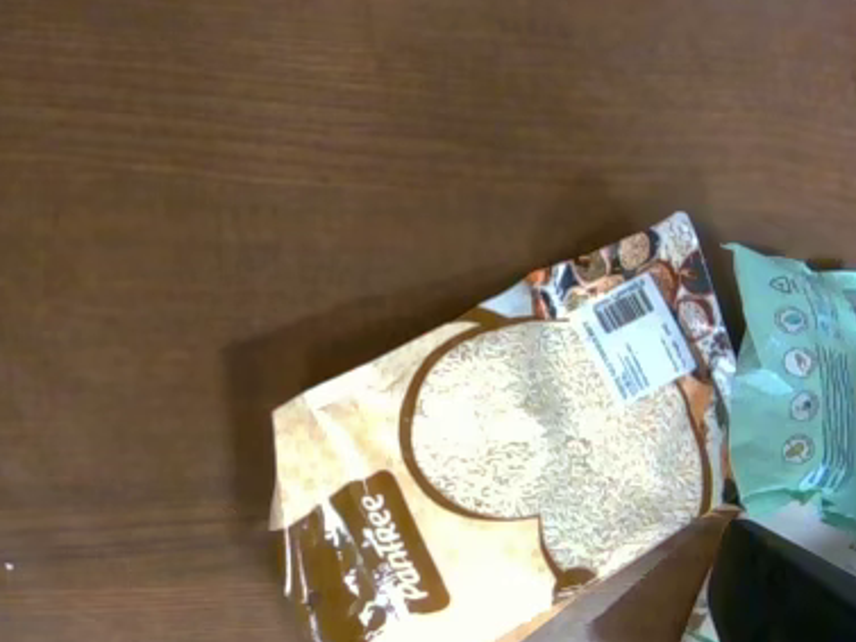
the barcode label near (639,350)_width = 39 millimetres
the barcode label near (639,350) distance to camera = 332 millimetres
